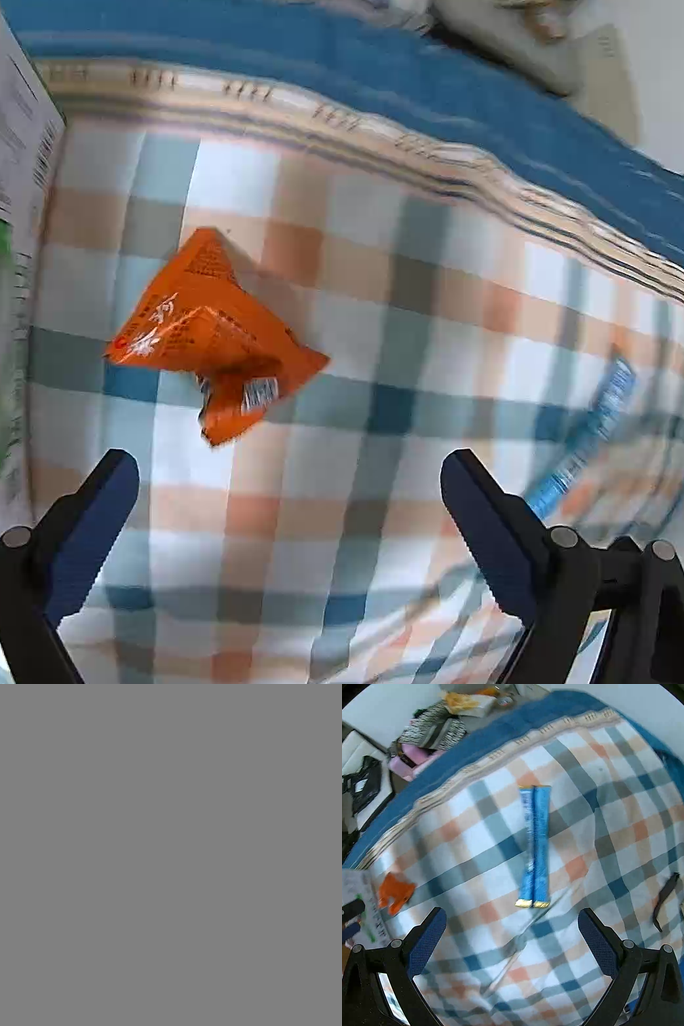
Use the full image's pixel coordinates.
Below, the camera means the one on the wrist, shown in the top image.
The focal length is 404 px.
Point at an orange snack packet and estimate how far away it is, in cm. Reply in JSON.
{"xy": [212, 338], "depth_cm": 15.7}
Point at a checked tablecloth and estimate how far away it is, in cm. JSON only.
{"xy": [415, 350], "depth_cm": 20.8}
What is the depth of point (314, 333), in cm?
19.6
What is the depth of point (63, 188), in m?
0.16
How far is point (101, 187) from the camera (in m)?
0.17
